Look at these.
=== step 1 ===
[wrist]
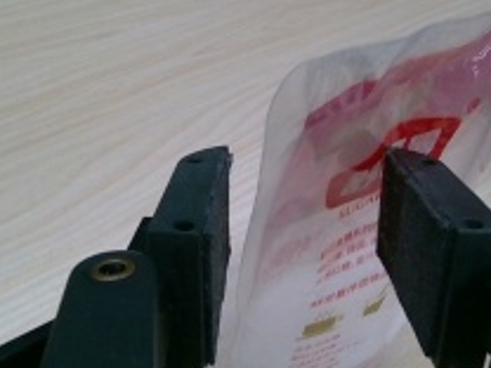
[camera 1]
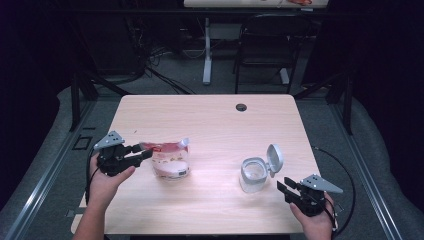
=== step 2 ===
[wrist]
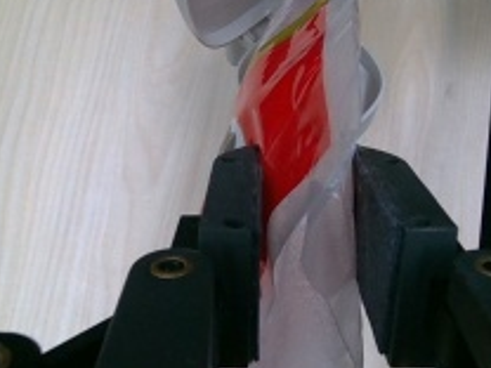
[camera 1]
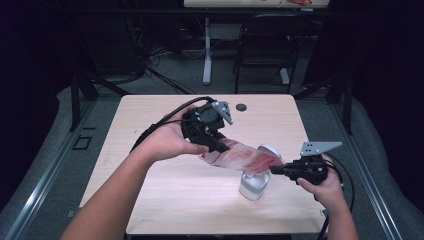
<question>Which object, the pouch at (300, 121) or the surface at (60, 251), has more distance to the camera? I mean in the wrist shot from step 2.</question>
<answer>the surface at (60, 251)</answer>
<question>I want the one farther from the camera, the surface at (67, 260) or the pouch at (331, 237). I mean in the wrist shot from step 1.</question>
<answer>the surface at (67, 260)</answer>
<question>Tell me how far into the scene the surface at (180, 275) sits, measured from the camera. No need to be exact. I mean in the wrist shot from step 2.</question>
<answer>roughly 8 cm</answer>
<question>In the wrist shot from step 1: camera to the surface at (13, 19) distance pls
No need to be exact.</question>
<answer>roughly 41 cm</answer>
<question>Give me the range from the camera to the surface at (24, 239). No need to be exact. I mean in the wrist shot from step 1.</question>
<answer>roughly 28 cm</answer>
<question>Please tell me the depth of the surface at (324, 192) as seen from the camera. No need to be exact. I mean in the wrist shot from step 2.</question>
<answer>roughly 10 cm</answer>
